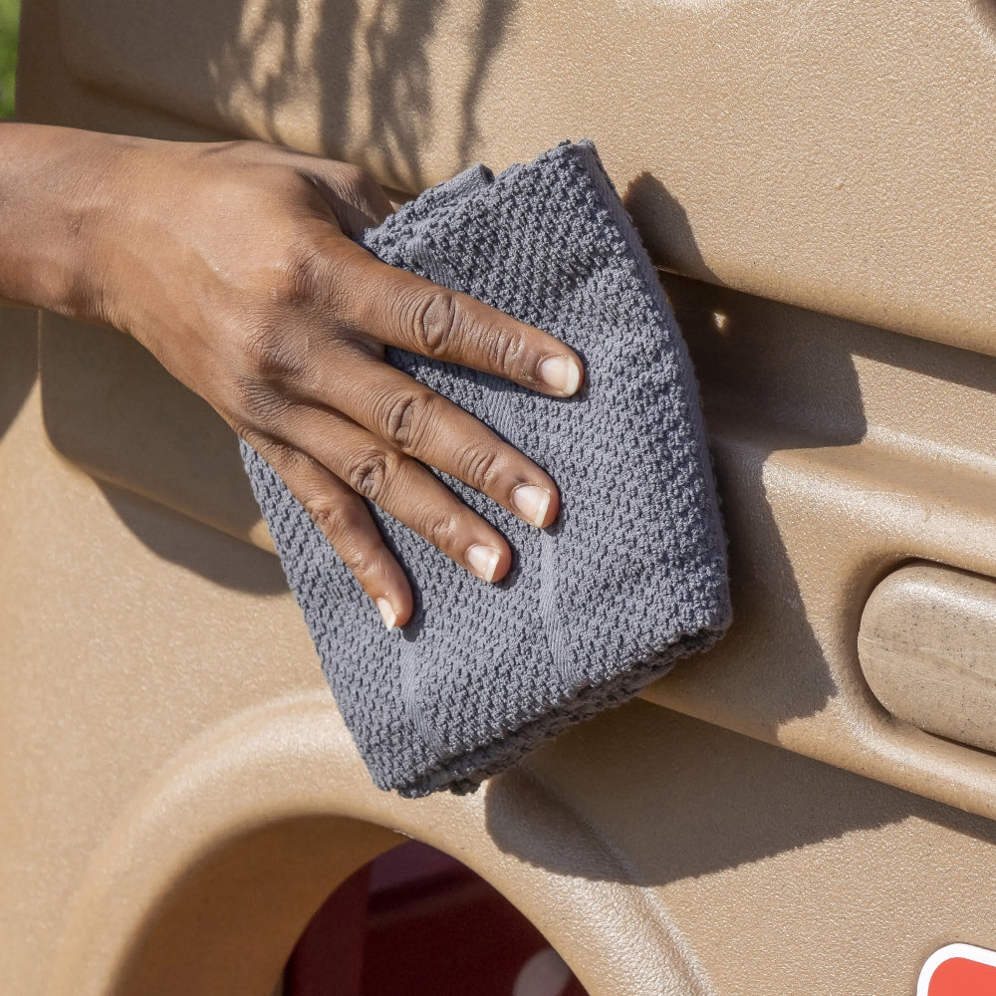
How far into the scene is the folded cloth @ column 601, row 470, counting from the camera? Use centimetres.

about 59.7 cm

